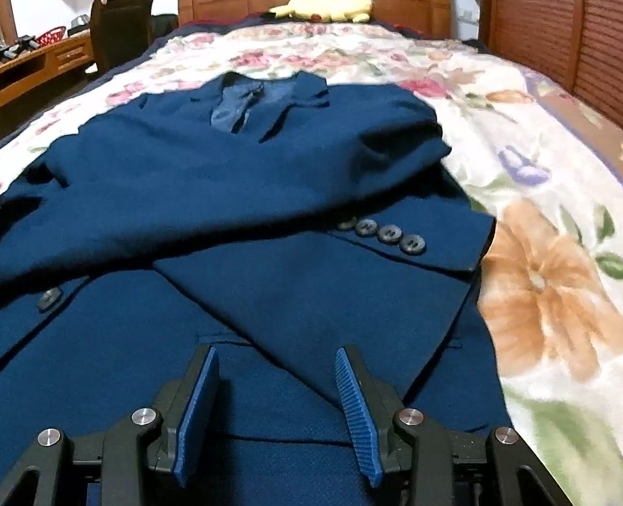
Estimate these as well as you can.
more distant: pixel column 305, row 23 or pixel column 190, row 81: Pixel column 305, row 23
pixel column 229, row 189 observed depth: 19.5 centimetres
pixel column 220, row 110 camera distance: 37.1 centimetres
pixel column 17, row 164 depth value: 34.9 centimetres
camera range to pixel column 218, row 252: 16.9 centimetres
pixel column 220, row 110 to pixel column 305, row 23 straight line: 111.2 centimetres
